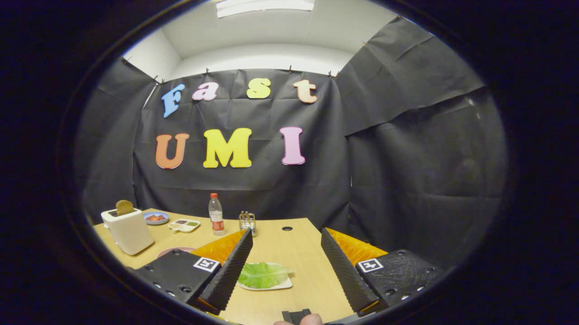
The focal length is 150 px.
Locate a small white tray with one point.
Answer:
(284,285)

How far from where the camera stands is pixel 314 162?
3.472ft

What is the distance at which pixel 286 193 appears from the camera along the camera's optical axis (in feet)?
3.32

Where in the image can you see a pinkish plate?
(164,252)

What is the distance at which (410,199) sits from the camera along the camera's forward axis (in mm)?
516

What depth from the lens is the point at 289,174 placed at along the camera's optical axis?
1023 millimetres

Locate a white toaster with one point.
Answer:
(128, 229)

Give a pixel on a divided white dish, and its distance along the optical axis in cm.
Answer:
(184,225), 53.1 cm

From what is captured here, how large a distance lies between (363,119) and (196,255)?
3.424 feet

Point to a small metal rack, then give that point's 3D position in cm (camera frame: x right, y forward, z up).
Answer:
(247,221), at (-20.7, 58.1, -29.0)

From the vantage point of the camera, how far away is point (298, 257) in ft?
1.27

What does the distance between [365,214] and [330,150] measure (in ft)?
1.90

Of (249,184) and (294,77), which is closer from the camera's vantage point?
(249,184)

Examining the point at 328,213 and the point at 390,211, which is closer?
the point at 390,211

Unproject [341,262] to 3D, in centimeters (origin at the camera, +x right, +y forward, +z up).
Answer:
(3.5, 7.9, -8.2)

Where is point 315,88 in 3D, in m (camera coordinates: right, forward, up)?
(0.192, 1.086, 0.760)

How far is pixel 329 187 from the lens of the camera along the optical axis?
1036mm

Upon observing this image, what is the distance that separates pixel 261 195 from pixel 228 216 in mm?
310

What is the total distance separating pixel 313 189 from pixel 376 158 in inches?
19.97

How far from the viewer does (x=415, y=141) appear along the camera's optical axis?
0.50 meters

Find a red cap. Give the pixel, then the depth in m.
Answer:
(214, 196), 0.570 m

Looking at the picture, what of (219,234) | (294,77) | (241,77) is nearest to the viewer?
(219,234)

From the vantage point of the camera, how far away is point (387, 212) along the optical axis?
25.47 inches
